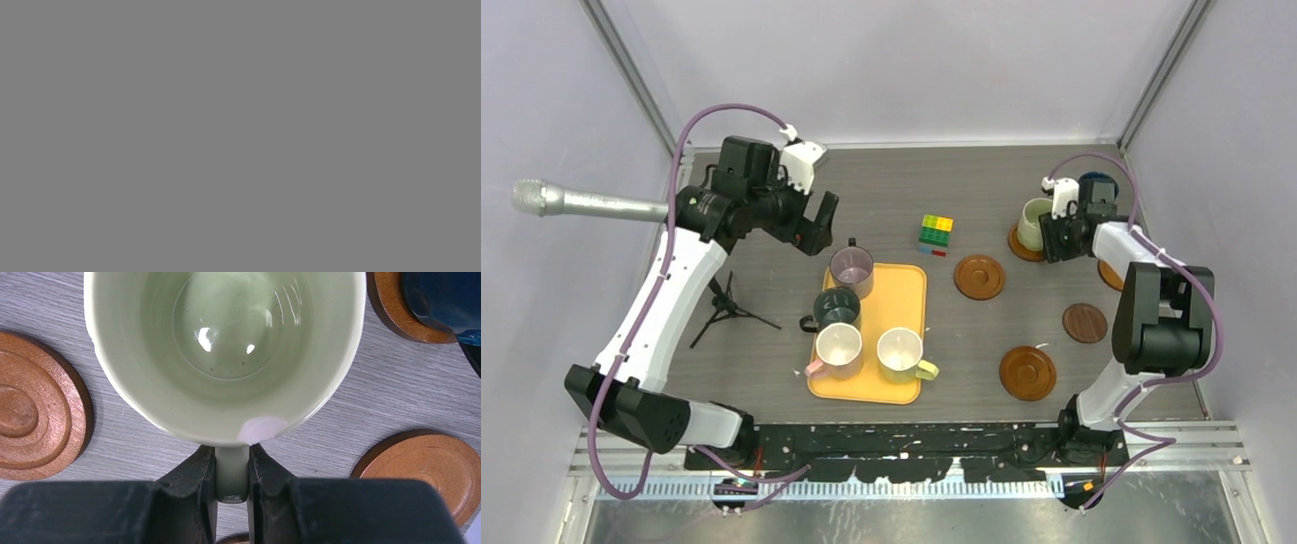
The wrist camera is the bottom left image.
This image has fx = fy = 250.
**Question:** gripper pushed 0.13 m where it points... still short of the light green mug @ [227, 346]?
**Answer:** No

**Question:** How far left/right must the TCP travel to sit in line with the light green mug @ [227, 346]?
**Answer:** Something like 0.004 m left.

